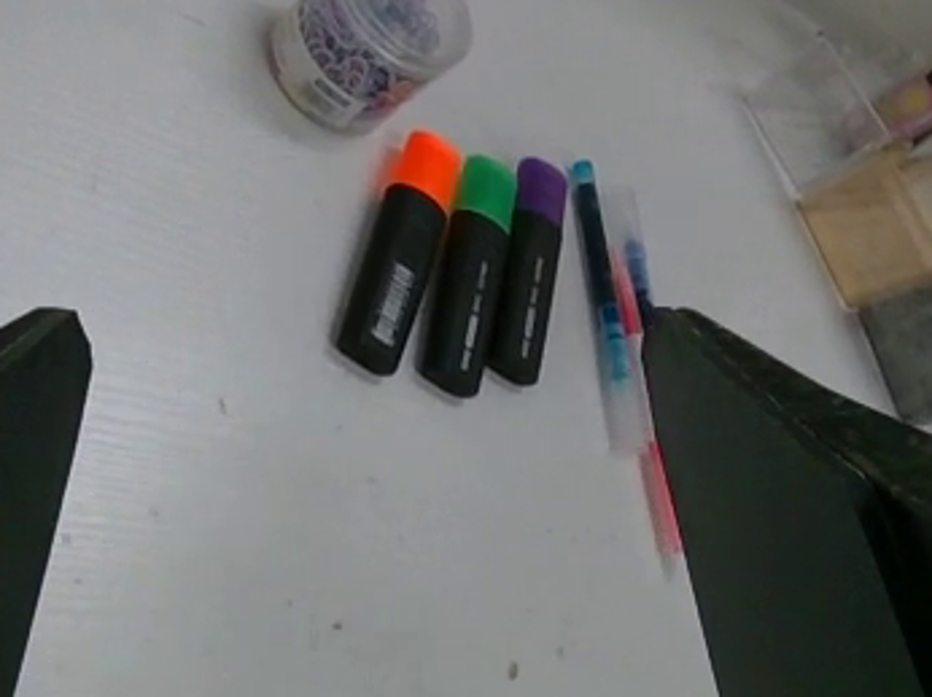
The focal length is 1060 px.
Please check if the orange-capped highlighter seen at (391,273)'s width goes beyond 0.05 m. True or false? False.
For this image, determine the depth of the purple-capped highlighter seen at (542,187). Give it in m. 0.45 m, roughly.
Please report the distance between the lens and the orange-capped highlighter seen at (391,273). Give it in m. Looks like 0.37 m.
